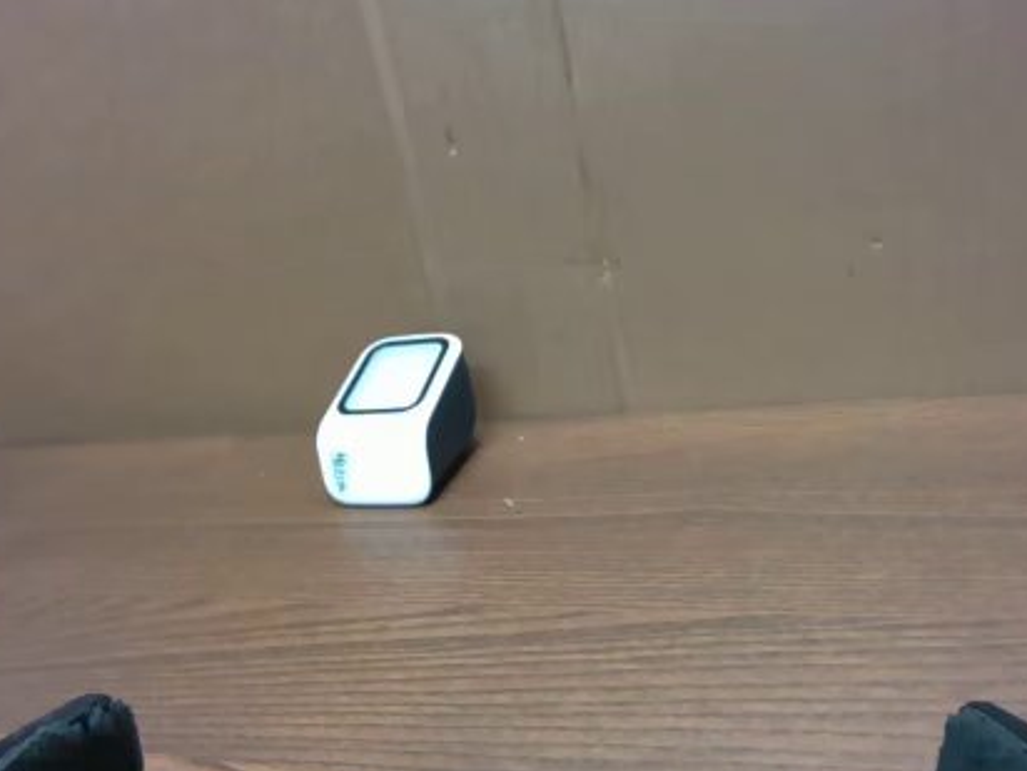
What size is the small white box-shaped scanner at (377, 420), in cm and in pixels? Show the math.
True size: about 11.3 cm
Opposite edges: (322, 420), (474, 420)
Apparent size = 474 - 322 = 152 px
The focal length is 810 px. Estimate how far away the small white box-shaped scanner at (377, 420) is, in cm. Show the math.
Depth = focal length * true size / apparent size = 810 * 11.3 / 152 = 60.2 cm
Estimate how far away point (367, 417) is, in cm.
57.8
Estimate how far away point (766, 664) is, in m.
0.37
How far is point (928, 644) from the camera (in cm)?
36.1
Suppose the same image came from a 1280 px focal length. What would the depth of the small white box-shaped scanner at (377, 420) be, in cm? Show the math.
Depth = focal length * true size / apparent size = 1280 * 11.3 / 152 = 95.2 cm
